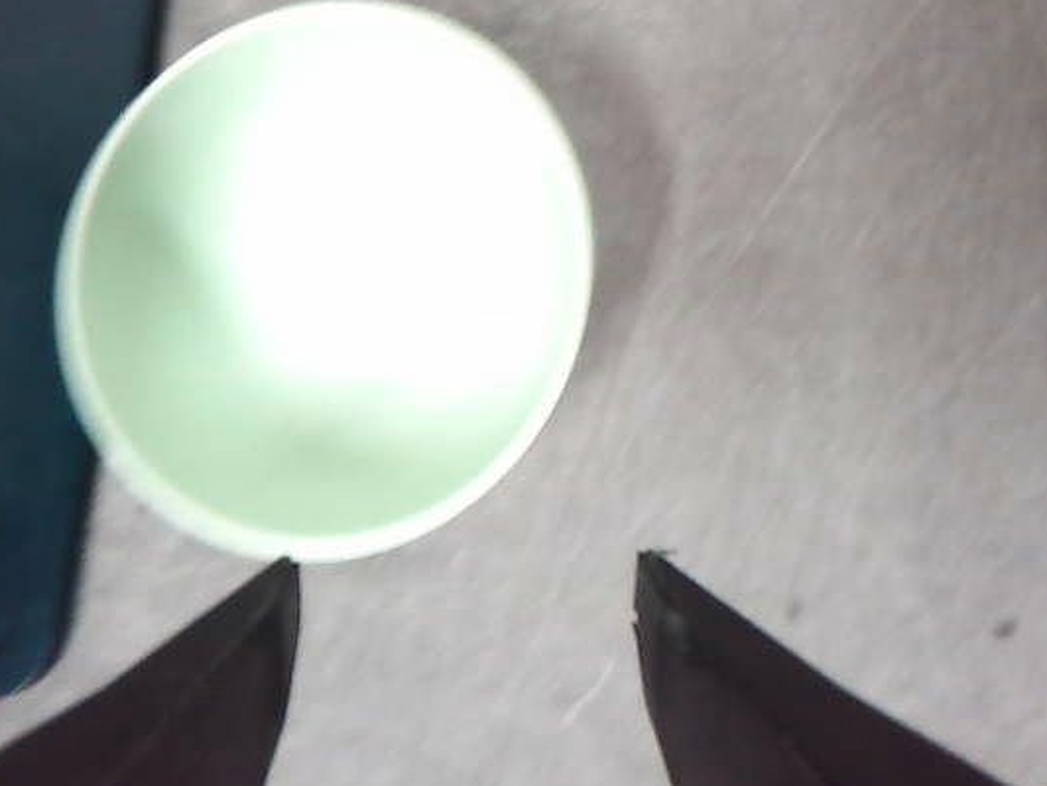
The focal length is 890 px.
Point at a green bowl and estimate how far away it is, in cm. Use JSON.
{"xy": [325, 262], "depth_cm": 27.9}
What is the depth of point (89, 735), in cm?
7.9
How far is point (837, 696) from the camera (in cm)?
8.5
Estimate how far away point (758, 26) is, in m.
0.260
